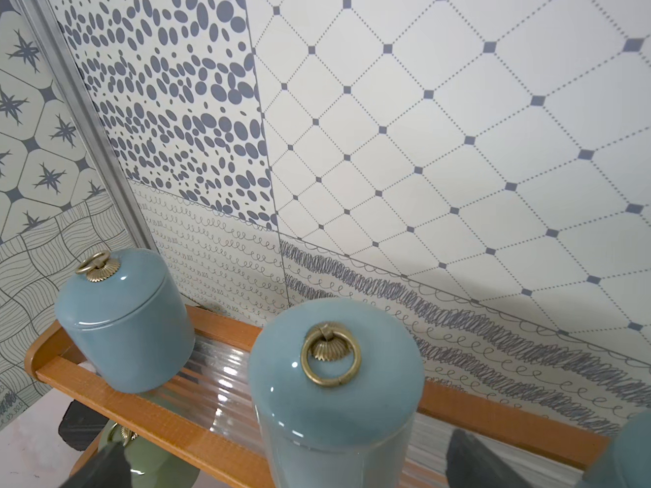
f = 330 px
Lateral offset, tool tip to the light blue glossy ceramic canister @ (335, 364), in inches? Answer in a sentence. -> The left/right gap between the gripper fingers and the light blue glossy ceramic canister @ (335, 364) measures 0.8 inches right.
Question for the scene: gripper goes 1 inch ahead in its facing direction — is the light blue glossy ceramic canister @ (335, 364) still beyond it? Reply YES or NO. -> YES
